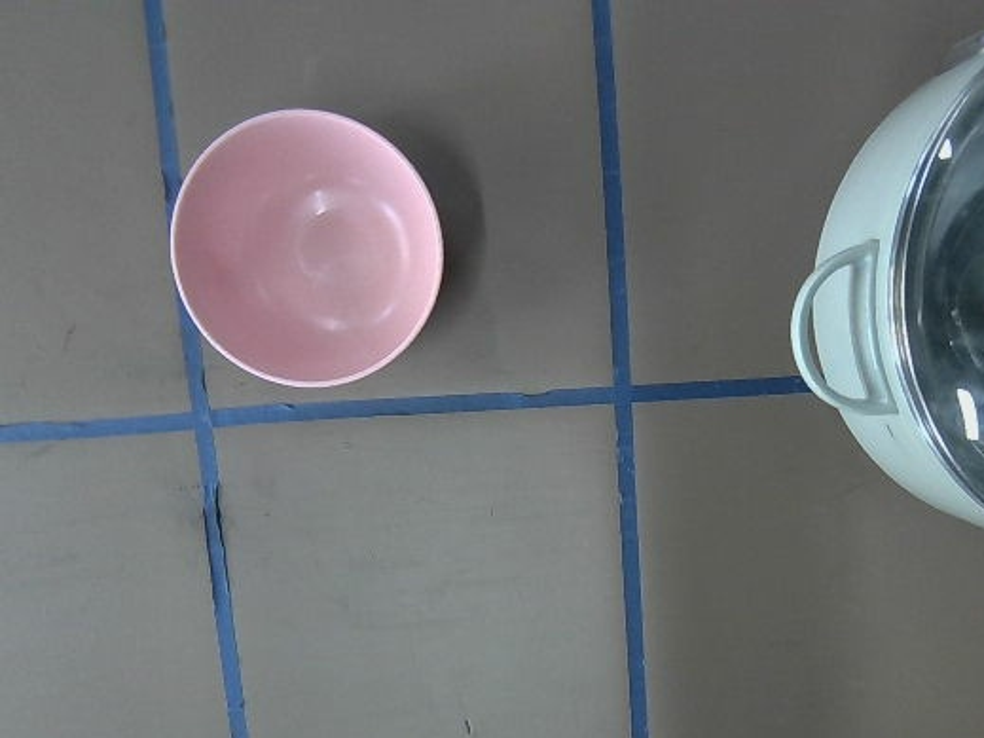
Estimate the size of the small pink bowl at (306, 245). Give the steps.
Physical size ≈ 13.3 cm
Edge pixels: (307, 110), (307, 386)
Size in the image = 386 − 110 = 276 px
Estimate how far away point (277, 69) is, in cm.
47.0
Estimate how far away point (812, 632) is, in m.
0.52
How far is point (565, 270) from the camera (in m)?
0.48
